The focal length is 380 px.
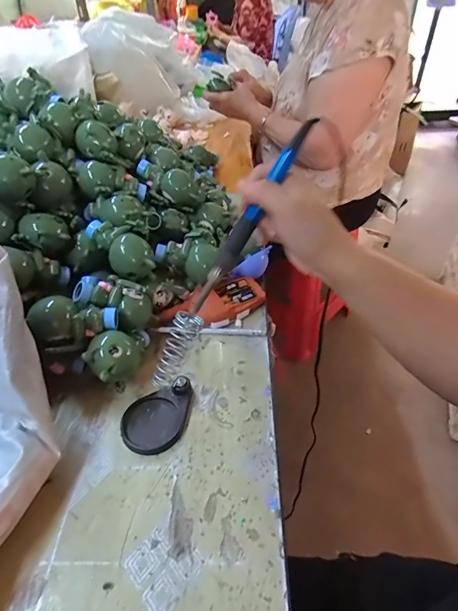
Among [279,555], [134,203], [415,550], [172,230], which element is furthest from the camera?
[415,550]

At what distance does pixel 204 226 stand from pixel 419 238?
1.287 meters

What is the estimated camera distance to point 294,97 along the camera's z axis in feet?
2.999

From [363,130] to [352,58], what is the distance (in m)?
0.151

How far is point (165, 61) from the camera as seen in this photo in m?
1.296

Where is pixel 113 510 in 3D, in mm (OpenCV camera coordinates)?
(-109, 193, 360)

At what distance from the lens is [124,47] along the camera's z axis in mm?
1017

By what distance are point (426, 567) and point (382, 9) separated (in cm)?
96.9

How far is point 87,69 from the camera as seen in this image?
0.726 metres

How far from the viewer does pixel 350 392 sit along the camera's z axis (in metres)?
1.150

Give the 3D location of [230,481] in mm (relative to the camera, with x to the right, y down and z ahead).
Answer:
(2, 173, 376)

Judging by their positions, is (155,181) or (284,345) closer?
(155,181)

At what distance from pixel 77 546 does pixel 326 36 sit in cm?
98.0

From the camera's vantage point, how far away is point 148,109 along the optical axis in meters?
1.208

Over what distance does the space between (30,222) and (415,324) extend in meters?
0.451

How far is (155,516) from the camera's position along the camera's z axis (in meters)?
0.355

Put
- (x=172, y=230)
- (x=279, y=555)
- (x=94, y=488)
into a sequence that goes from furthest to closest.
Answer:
(x=172, y=230)
(x=94, y=488)
(x=279, y=555)

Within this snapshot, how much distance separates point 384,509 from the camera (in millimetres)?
1059

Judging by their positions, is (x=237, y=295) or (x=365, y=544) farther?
(x=365, y=544)

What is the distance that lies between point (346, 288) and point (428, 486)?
0.975m

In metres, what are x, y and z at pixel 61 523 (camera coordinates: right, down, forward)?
(-0.155, 0.202, 0.354)

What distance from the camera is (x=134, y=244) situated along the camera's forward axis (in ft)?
1.584

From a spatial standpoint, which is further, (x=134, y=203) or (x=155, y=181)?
(x=155, y=181)
